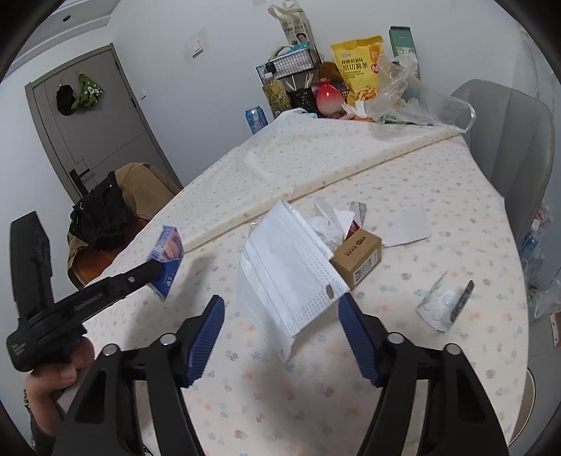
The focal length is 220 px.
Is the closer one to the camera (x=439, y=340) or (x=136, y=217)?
(x=439, y=340)

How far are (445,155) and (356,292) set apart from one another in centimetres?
33.5

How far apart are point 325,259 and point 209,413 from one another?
0.163 meters

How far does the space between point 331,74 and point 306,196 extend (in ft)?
2.440

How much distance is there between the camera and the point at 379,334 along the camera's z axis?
7.6 cm

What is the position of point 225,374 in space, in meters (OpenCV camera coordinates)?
(-0.049, 0.118, 0.160)

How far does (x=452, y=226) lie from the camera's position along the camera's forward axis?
18.9cm

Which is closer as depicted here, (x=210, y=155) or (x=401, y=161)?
(x=401, y=161)

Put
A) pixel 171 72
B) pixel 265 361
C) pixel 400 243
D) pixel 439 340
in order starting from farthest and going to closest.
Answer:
pixel 171 72
pixel 400 243
pixel 265 361
pixel 439 340

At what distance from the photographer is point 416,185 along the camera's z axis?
25.9cm

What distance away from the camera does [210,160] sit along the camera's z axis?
1452mm

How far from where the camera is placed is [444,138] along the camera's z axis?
0.337 m

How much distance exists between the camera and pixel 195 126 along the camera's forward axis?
1.268 m

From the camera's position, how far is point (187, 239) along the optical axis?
308 millimetres

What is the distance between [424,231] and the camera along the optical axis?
198mm

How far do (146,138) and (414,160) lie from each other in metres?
1.951

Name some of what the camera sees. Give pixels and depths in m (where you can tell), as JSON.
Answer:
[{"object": "blister pack", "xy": [441, 305], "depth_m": 0.139}, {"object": "white face mask", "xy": [288, 273], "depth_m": 0.150}, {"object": "white paper", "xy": [406, 228], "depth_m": 0.208}, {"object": "snack bag", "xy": [357, 66], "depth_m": 0.526}, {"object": "grey chair", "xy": [508, 140]}, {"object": "small brown box", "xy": [357, 256], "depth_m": 0.171}]

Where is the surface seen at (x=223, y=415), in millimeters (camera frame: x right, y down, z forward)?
(-47, 145, 130)
